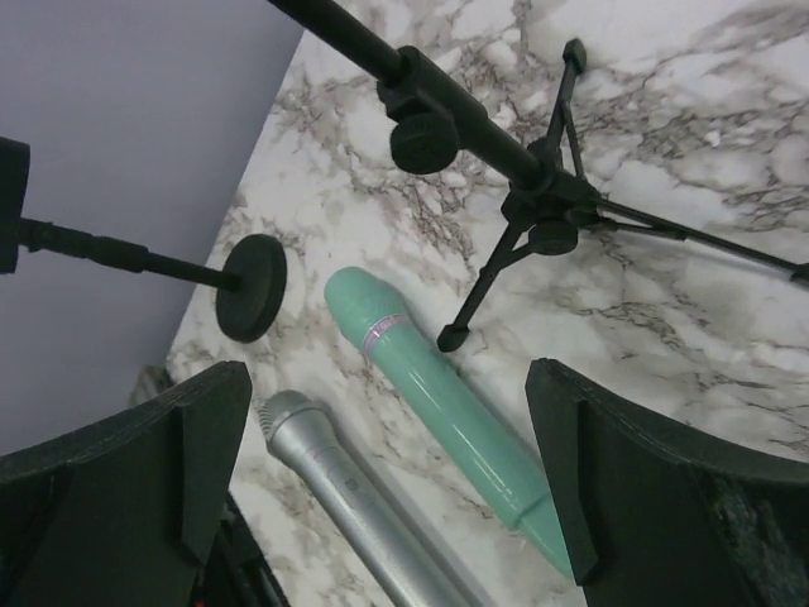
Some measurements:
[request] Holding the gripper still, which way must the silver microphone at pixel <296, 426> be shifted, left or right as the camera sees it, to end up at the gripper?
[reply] right
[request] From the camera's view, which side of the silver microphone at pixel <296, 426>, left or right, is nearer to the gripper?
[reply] right
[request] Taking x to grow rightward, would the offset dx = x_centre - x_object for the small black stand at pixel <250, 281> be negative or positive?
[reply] positive
